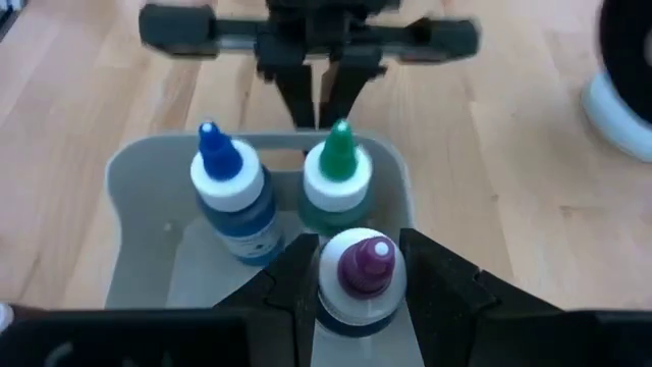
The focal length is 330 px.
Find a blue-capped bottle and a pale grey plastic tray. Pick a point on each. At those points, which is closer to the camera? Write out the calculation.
Blue-capped bottle: pixel (231, 179), depth ~ 12.7 cm
Pale grey plastic tray: pixel (177, 270), depth ~ 20.4 cm
Depths: 12.7 < 20.4
Closer: blue-capped bottle
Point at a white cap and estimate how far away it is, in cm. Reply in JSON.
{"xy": [336, 197], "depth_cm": 12.4}
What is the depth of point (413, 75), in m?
0.294
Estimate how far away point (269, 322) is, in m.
0.048
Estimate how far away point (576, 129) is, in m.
0.271
